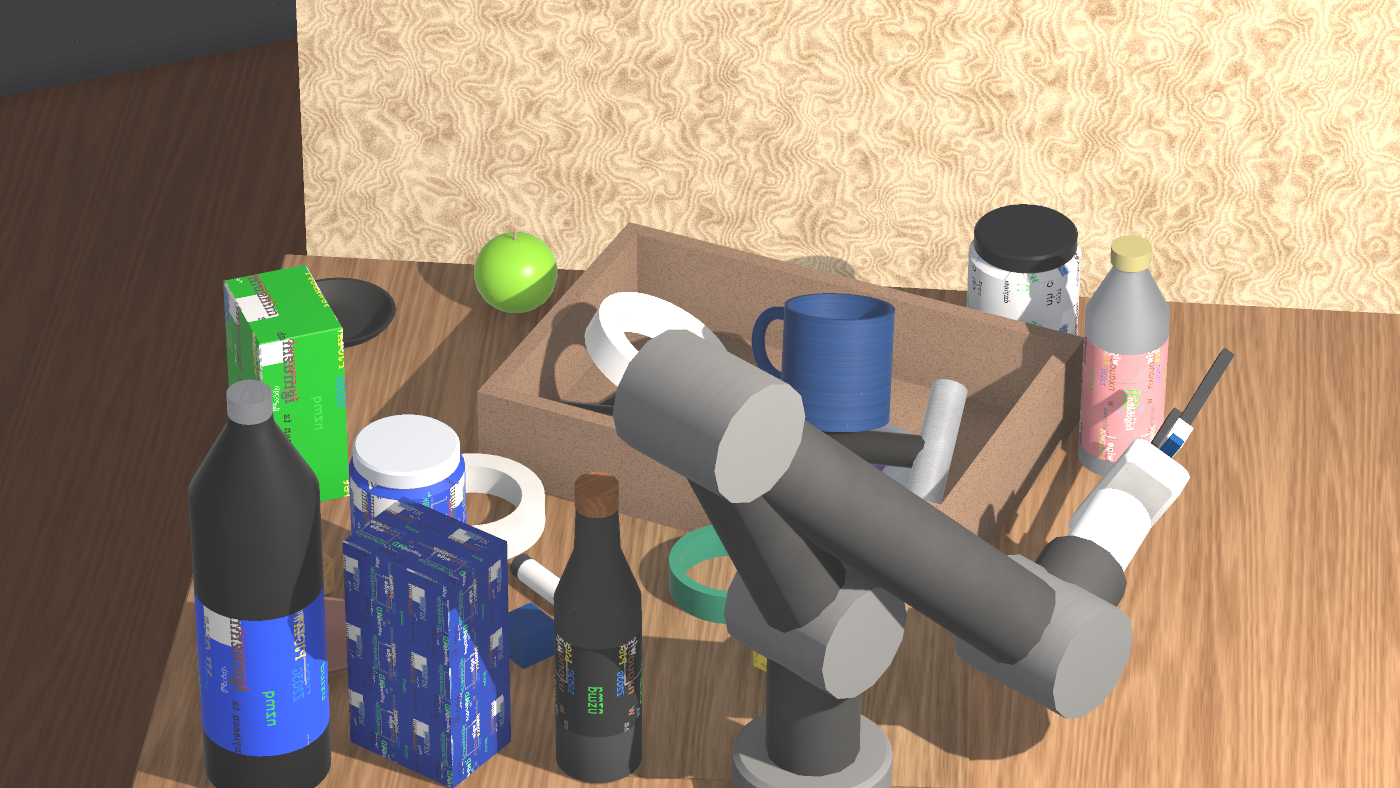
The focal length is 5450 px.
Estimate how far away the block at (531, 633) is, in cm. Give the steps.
Physical size: about 4.5 cm
Opposite edges: (531, 603), (531, 665)
Size in the image = 665 - 603 = 62 px
Distance from the camera = focal length * physical size / size in the image = 5450 * 4.5 / 62 = 395.6 cm
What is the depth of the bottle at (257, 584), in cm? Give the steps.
Physical size: about 8.7 cm
Opposite edges: (194, 587), (323, 582)
Size in the image = sqrt((323 - 194)^2 + (587 - 582)^2) = 129 px
Distance from the camera = focal length * physical size / size in the image = 5450 * 8.7 / 129 = 367.6 cm
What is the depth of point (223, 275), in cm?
601.1
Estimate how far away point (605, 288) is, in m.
4.184
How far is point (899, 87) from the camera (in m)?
4.381
